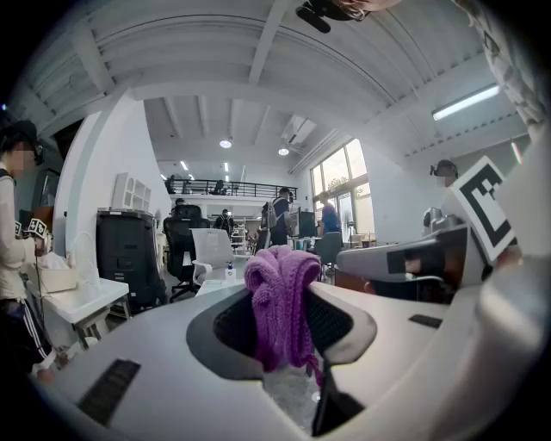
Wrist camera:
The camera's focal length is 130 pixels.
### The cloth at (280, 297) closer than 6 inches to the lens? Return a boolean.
True

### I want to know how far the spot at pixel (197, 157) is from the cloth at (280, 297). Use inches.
294.9 inches.

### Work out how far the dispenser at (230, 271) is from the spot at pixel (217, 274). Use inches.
16.3 inches.

